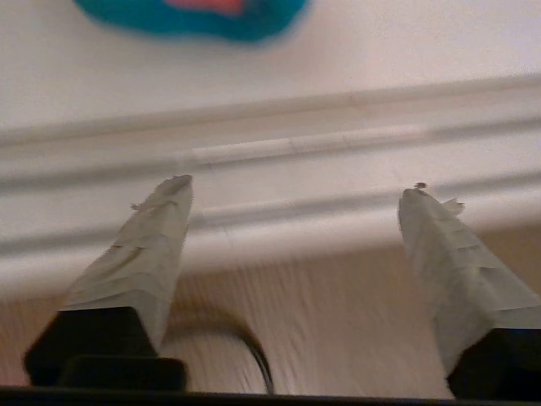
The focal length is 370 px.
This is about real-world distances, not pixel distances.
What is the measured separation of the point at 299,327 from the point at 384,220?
0.443 feet

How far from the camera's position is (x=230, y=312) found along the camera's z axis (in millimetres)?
326

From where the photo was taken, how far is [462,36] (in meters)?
0.247

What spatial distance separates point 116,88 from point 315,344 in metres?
0.270

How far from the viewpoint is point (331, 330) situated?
338 millimetres

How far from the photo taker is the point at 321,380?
1.119 ft

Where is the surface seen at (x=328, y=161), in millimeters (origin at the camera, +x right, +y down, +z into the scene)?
(41, -29, 255)

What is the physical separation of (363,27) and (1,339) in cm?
38.1

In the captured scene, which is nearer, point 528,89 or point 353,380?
point 528,89

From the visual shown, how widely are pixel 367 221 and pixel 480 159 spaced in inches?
3.74

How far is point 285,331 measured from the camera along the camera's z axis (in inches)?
13.12

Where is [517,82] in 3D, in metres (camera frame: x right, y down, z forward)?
(0.174, -0.086, 0.260)

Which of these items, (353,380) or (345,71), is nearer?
(345,71)

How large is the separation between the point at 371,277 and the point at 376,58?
0.192 metres

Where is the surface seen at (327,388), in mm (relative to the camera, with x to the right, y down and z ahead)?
(54, 176, 342)

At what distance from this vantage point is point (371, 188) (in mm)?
262

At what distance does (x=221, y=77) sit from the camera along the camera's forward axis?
23.4cm

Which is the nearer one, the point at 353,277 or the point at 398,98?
the point at 398,98

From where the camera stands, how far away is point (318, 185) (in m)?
0.257

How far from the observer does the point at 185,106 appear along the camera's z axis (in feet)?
0.772

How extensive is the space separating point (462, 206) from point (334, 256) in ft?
0.376
